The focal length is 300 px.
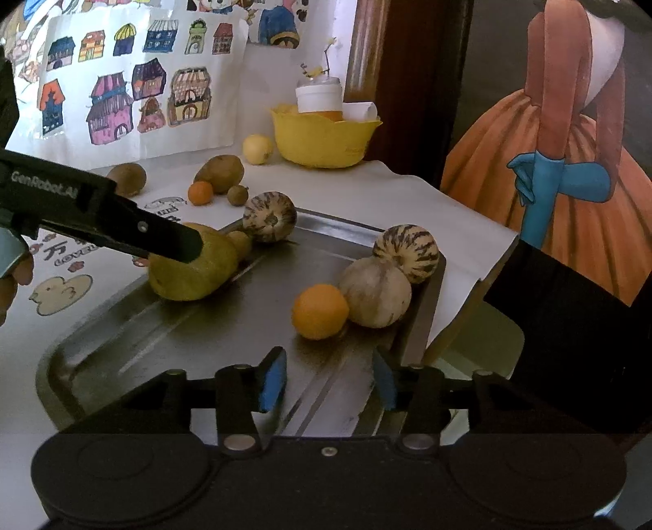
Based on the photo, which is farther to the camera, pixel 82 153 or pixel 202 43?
pixel 202 43

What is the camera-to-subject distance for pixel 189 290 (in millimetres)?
191

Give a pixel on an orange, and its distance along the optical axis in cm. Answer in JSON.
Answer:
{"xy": [320, 312], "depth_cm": 17.2}

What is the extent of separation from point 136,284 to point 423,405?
0.704 ft

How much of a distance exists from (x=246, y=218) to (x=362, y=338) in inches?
6.19

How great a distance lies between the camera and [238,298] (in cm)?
22.2

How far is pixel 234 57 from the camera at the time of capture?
16.57 inches

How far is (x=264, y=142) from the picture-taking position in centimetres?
49.2

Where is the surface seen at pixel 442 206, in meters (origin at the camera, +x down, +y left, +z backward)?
(-0.120, -0.181, -0.455)

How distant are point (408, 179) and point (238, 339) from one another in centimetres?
46.2

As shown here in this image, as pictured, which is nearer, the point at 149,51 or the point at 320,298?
the point at 320,298

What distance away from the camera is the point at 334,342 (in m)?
0.19

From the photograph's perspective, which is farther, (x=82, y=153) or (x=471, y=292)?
(x=82, y=153)

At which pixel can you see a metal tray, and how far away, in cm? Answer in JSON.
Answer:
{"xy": [171, 338], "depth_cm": 18.0}

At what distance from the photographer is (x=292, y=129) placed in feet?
1.51

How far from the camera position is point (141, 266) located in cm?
23.9

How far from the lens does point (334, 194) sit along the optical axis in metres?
0.43

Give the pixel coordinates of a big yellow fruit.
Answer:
[192, 269]

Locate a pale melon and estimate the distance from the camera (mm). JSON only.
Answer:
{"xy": [375, 292], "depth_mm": 188}

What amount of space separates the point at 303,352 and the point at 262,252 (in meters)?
0.13

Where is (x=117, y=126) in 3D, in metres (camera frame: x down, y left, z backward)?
(-0.240, 0.327, -0.343)
